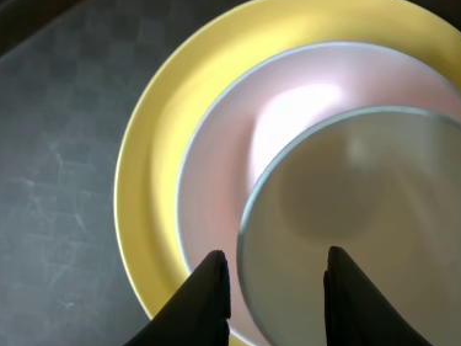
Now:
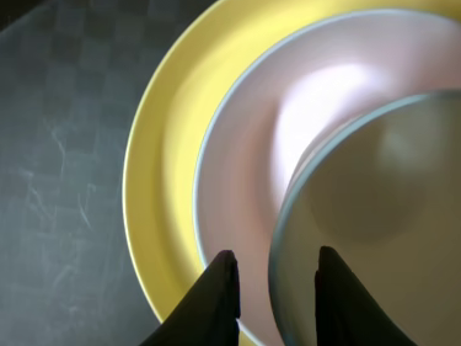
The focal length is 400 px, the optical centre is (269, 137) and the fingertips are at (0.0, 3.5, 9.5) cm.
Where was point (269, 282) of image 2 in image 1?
[238, 275]
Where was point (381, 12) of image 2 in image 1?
[346, 44]
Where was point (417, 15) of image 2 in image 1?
[376, 48]
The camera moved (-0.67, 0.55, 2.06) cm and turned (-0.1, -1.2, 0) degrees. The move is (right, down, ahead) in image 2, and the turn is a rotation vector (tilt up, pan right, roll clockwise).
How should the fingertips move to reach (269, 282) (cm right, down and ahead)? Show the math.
Match in image 1: (238, 275)
Lens distortion: small
With the camera's turn undone = (238, 275) rotated by (0.1, 1.2, 0) degrees = (246, 274)
Disparity in x = 246 - 269 = -23 px
Pixels from centre = 246 - 269 = -23 px
Depth = (focal length · move right - pixels from centre · move ahead) / disparity = (400 · (-0.67) - (-23) · 2.06) / (-23) = (-268 - (-47.38)) / (-23) = -220.62 / (-23) = 9.6 cm
Right of the camera = (x - centre x) · depth / focal length = (269 - 269) · 9.6 / 400 = 0.0 cm
Down from the camera = (y - centre y) · depth / focal length = (282 - 137) · 9.6 / 400 = 3.5 cm
From the fingertips = (right, down, depth) - fingertips = (0.0, 3.5, 9.6) - (0.0, 3.5, 9.5) = (0.0, 0.0, 0.1) cm
Would closing now pinch that exact spot? yes
